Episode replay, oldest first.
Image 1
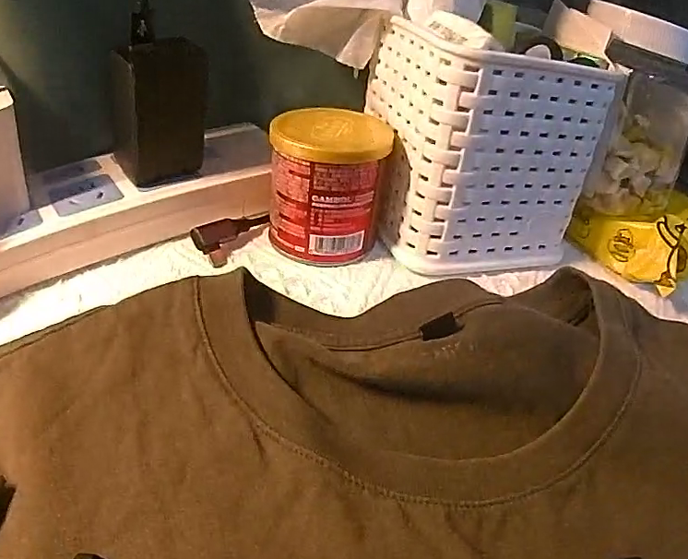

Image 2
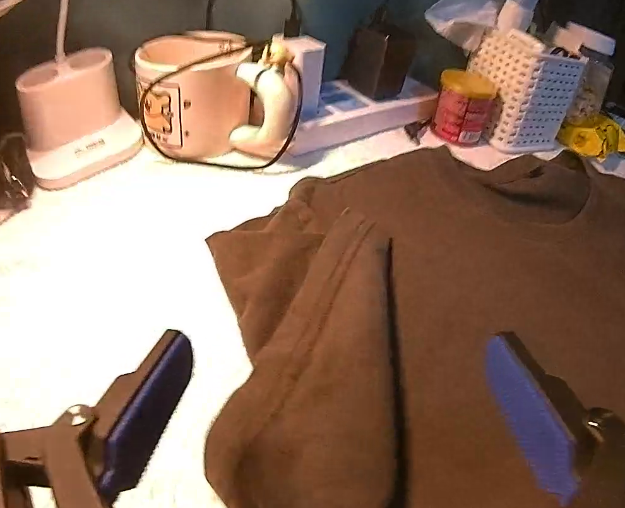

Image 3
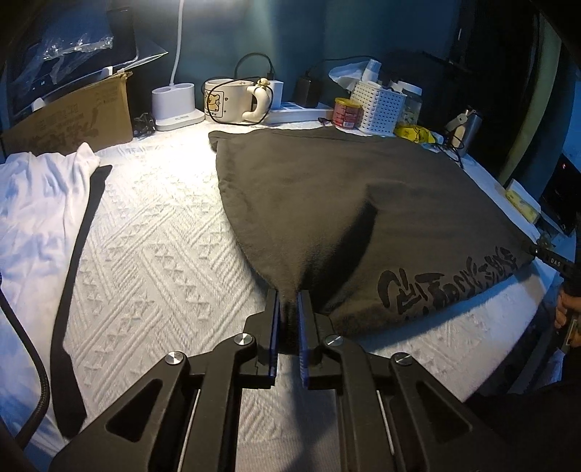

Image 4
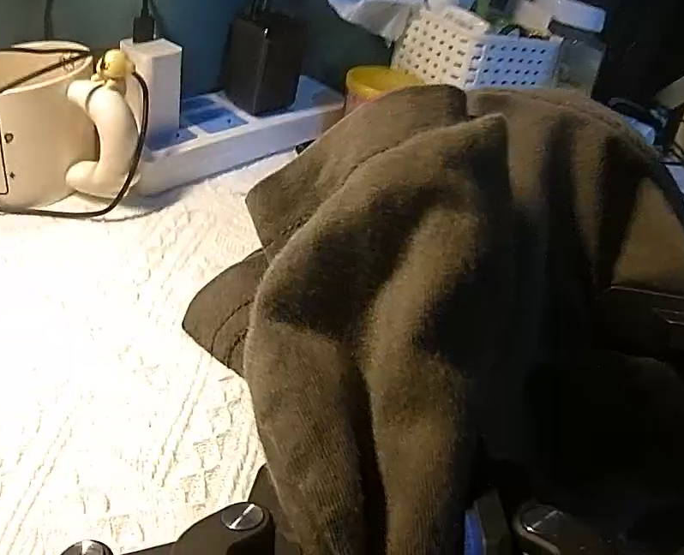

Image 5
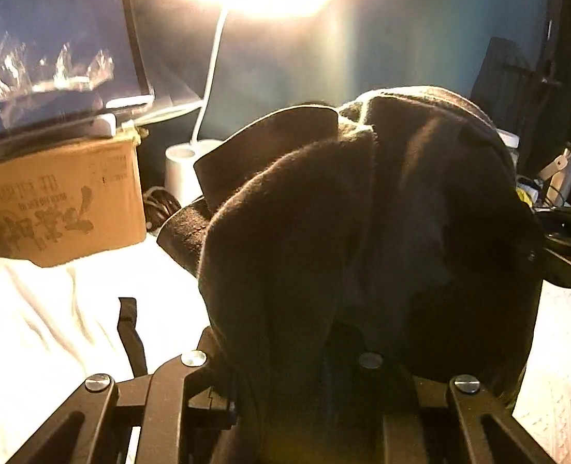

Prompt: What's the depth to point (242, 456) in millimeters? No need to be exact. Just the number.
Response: 70

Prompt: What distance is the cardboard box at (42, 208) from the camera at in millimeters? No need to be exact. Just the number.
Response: 231

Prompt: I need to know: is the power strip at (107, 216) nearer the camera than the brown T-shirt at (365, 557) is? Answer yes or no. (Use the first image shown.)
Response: no

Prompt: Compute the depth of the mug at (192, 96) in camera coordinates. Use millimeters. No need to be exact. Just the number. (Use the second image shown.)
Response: 251

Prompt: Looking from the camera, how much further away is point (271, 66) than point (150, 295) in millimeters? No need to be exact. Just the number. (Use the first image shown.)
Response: 57

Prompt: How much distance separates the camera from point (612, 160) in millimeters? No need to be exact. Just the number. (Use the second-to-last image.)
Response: 136

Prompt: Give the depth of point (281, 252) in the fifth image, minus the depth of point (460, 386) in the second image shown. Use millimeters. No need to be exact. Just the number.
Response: -100

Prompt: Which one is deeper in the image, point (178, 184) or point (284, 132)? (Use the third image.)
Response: point (284, 132)

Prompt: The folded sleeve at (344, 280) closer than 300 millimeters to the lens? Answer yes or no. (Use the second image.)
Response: yes

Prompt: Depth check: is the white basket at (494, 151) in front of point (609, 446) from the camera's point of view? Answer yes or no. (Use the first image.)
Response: no

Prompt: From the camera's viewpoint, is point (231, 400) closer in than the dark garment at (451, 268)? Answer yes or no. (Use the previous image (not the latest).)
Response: no

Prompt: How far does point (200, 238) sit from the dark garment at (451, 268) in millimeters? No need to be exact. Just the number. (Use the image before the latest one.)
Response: 225

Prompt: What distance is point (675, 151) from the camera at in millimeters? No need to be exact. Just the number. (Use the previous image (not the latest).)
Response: 492

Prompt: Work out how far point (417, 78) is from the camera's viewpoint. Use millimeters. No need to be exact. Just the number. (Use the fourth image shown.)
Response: 368

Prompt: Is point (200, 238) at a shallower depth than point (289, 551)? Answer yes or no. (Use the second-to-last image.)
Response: no

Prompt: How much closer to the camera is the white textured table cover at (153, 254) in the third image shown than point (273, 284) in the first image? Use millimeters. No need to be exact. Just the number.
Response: 93

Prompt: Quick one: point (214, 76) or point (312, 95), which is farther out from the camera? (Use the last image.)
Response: point (312, 95)

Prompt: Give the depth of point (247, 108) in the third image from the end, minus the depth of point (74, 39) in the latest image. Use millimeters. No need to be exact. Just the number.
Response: 158

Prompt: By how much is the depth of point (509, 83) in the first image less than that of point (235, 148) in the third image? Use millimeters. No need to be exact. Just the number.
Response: 39

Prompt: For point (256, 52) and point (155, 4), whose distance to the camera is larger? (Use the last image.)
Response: point (256, 52)

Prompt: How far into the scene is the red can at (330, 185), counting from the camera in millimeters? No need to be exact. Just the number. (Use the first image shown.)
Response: 248

